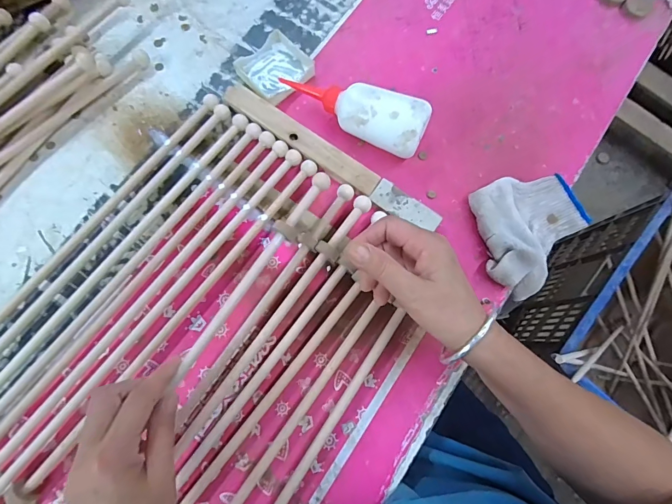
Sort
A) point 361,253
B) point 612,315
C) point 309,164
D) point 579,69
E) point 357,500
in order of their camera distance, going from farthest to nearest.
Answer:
1. point 612,315
2. point 579,69
3. point 309,164
4. point 357,500
5. point 361,253

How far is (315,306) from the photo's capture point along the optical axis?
39.2 cm

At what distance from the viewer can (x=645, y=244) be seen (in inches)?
26.55

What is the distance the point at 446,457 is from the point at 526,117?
406mm

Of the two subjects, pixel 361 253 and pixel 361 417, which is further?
pixel 361 417

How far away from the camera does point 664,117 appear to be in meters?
1.095

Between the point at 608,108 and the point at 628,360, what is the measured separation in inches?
31.07

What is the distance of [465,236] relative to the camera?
411 mm

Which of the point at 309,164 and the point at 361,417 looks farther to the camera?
the point at 309,164

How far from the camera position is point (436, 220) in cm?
40.1

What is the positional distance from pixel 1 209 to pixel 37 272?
93 mm

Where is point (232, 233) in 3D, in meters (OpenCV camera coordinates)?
(-0.117, -0.021, 0.408)

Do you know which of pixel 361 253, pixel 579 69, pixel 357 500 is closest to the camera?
pixel 361 253

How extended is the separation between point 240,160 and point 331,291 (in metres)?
0.189

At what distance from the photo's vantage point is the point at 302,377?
0.376 meters

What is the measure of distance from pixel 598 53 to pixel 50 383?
749mm

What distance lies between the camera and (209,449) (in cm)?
35.7

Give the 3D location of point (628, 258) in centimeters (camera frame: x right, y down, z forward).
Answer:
(53.9, 1.1, 66.5)

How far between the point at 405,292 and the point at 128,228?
0.321m

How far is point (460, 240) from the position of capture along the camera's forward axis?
409 millimetres

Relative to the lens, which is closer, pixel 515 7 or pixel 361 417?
pixel 361 417

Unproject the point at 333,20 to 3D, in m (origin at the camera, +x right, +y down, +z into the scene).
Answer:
(-0.003, -0.306, 0.478)

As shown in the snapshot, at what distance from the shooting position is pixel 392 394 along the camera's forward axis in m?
0.370
